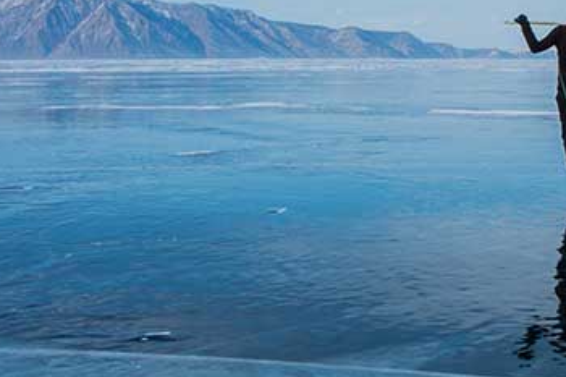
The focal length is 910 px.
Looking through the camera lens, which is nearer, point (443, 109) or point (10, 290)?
point (10, 290)

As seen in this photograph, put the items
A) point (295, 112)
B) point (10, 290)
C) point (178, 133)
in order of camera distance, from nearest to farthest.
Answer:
1. point (10, 290)
2. point (178, 133)
3. point (295, 112)

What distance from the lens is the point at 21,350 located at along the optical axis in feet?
22.9

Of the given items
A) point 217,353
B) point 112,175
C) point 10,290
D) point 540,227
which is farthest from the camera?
point 112,175

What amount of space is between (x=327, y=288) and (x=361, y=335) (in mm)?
1439

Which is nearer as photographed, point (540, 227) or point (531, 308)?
point (531, 308)

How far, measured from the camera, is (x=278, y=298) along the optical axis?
26.8ft

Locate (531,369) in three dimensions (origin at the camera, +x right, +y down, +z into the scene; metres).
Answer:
(1.68, 1.23, 6.04)

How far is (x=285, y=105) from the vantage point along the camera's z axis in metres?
36.6

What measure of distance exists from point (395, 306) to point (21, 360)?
301 cm

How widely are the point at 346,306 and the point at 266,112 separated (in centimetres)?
2548

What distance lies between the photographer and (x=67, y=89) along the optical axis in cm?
5455

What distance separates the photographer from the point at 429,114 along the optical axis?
104 ft

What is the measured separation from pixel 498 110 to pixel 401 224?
75.7ft

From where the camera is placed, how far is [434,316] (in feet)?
24.4

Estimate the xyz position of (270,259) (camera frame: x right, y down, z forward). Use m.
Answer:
(-0.12, 0.75, 9.63)

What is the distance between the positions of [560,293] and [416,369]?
236cm

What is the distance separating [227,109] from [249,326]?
28204 millimetres

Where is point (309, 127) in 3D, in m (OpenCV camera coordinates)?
(0.79, -1.77, 26.31)

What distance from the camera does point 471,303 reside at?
7.76 m

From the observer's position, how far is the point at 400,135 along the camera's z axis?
23751mm

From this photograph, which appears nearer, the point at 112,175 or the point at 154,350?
the point at 154,350

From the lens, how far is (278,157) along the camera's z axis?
18.9m
